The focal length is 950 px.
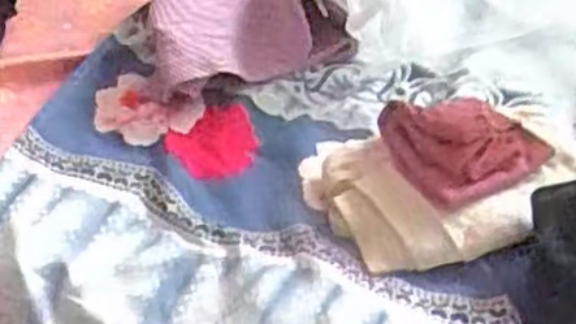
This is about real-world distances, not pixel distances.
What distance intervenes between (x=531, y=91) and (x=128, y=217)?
12.49 inches

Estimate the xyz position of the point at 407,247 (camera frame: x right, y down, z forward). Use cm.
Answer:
(7.6, 5.5, 61.8)

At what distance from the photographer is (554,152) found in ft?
2.134

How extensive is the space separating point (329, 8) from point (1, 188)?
0.279 m

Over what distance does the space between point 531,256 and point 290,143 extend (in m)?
0.189

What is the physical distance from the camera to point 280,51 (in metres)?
0.739

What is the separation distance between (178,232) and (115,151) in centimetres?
9.1

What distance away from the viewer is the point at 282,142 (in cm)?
70.7

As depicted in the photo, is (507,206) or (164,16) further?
(164,16)

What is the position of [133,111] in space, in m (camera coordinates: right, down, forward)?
(-0.118, -0.039, 0.718)

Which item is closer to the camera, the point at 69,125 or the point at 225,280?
the point at 225,280

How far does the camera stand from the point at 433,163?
0.623 meters

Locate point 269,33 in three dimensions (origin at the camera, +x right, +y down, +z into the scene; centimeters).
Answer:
(-1.4, -10.0, 73.5)

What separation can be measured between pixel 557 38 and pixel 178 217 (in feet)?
1.044

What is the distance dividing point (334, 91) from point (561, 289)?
0.232m

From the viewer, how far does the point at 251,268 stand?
627 millimetres

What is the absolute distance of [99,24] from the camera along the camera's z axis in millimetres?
780

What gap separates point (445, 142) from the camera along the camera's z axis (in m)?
0.623

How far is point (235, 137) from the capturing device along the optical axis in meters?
0.698

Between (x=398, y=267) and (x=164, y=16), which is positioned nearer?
(x=398, y=267)

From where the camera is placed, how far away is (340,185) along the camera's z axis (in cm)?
65.8
